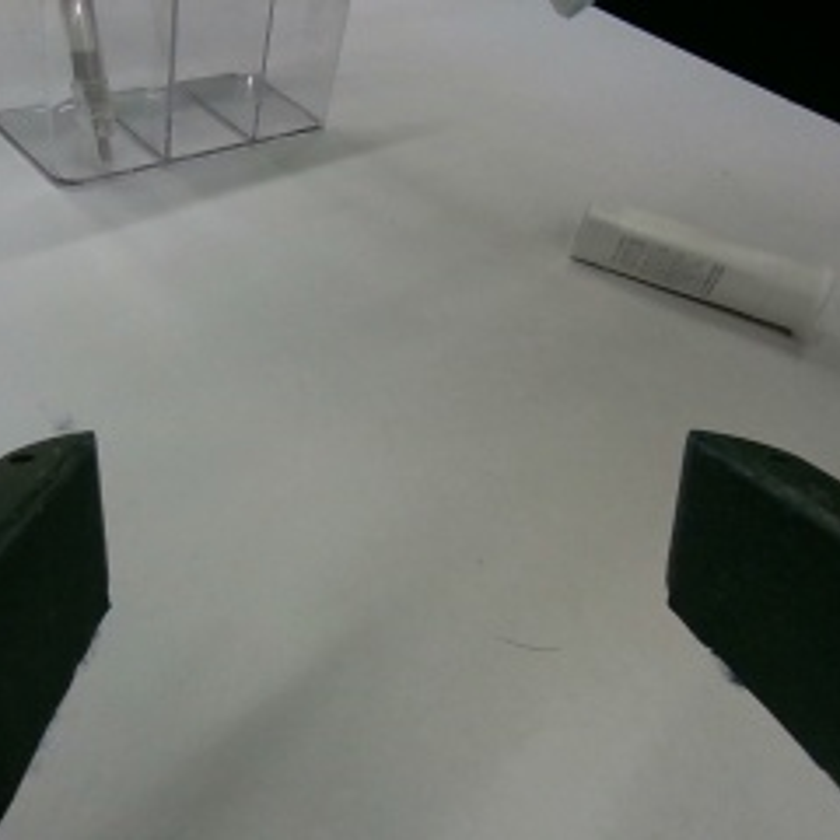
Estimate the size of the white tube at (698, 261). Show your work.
Physical span ≈ 9.1 cm
Edge pixels: (581, 220), (825, 307)
Apparent span = √((825 - 581)² + (307 - 220)²) = 259 px
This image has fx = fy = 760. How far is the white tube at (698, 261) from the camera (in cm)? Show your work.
Depth = focal length · physical span / apparent span = 760 · 9.1 / 259 = 26.7 cm
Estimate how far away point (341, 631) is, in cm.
16.4
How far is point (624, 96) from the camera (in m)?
0.433
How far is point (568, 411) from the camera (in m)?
0.230
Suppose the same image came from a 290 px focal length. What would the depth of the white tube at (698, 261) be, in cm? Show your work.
Depth = focal length · physical span / apparent span = 290 · 9.1 / 259 = 10.2 cm
